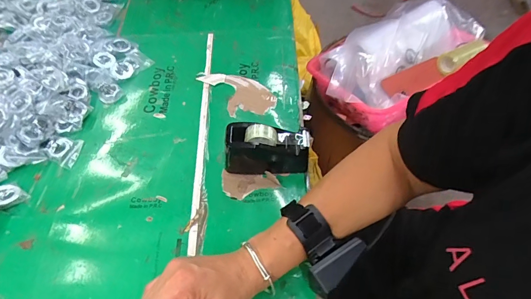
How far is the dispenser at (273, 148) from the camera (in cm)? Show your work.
Opposite edges: (225, 147), (309, 147)
True size: about 11.6 cm
Size in pixels = 309 - 225 = 84 px
Focal length: about 350 px
Distance from the camera = focal length * true size / size in pixels = 350 * 11.6 / 84 = 48.3 cm
